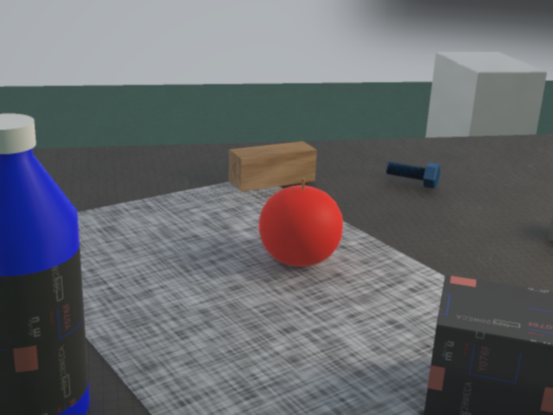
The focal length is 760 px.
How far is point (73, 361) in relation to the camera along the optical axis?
441 millimetres

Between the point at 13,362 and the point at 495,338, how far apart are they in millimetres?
272

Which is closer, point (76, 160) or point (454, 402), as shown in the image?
point (454, 402)

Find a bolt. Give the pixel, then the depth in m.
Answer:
[416, 173], 0.857 m

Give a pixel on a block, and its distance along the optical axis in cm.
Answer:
(271, 165), 82.5 cm

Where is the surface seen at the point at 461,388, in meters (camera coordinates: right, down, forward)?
(0.111, 0.109, 0.458)

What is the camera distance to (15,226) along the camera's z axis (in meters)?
0.39

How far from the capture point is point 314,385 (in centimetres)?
50.1

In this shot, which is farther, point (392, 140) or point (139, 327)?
point (392, 140)

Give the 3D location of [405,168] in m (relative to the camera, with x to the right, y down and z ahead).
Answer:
(0.146, -0.045, 0.864)

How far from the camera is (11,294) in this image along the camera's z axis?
40.2cm

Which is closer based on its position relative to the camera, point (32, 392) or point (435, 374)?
point (32, 392)

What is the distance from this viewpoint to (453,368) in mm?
455

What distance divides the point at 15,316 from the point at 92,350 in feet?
0.43

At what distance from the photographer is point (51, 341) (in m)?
0.42

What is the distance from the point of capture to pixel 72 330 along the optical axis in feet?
1.42

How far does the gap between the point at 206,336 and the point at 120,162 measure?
396 mm

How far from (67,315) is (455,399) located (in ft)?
0.77

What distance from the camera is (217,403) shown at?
0.48 metres
